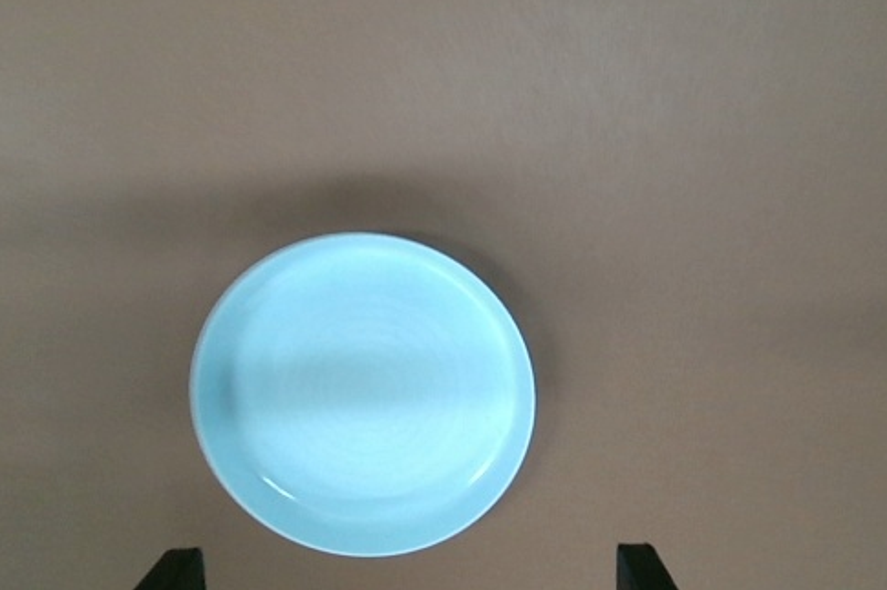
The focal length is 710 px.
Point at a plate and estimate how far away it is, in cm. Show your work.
Location: (363, 380)
Edges: (191, 395), (534, 395)
Apparent size = 534 − 191 = 343 px
Actual size ≈ 18.8 cm
Distance from the camera = focal length × actual size / apparent size = 710 × 18.8 / 343 = 38.9 cm
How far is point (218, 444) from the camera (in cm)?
39.4
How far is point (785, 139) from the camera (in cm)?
36.7
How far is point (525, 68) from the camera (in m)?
0.359
